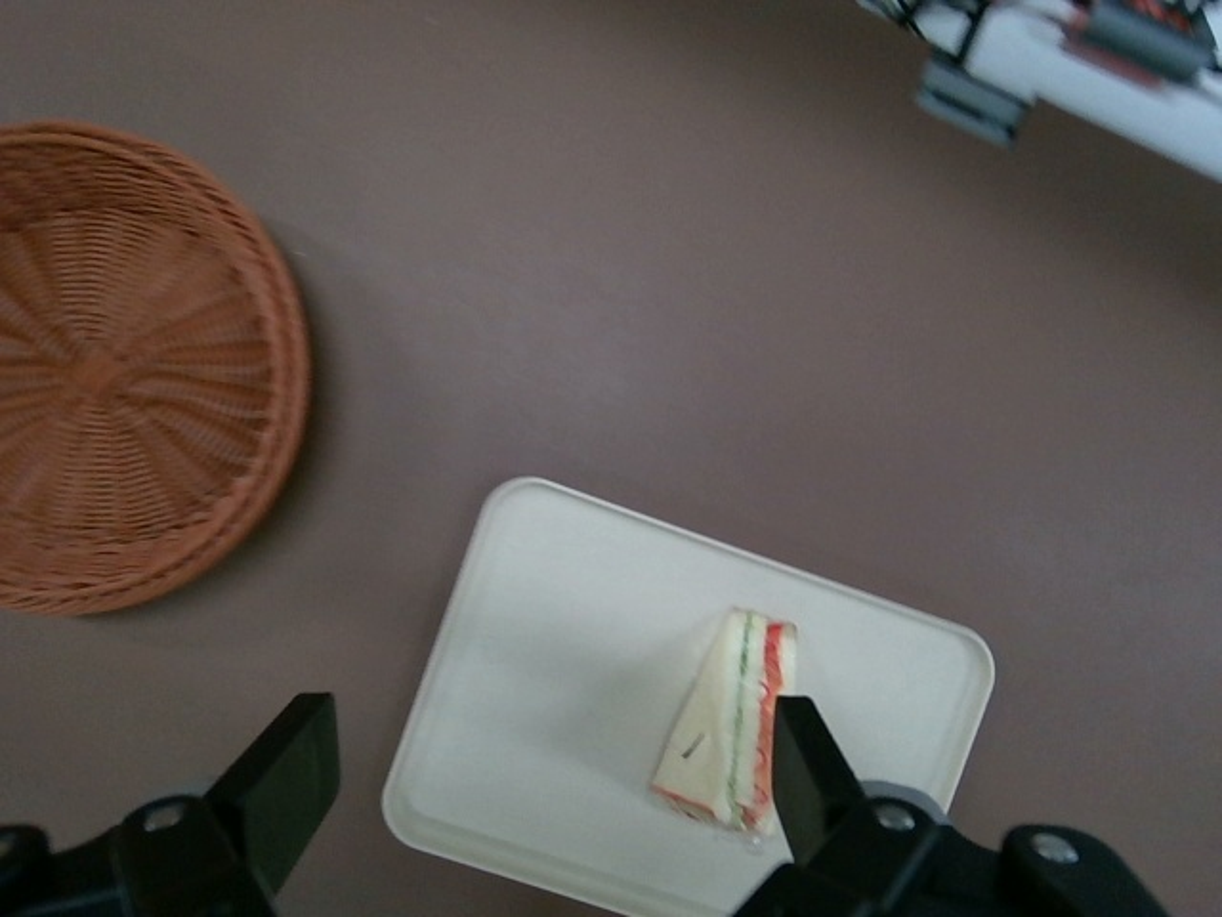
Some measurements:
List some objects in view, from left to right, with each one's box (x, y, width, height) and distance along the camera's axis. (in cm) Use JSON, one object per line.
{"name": "brown wicker basket", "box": [0, 122, 309, 493], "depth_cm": 48.0}
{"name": "white tray", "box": [382, 478, 611, 439], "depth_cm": 50.8}
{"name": "wrapped sandwich", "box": [651, 609, 145, 226], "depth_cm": 50.2}

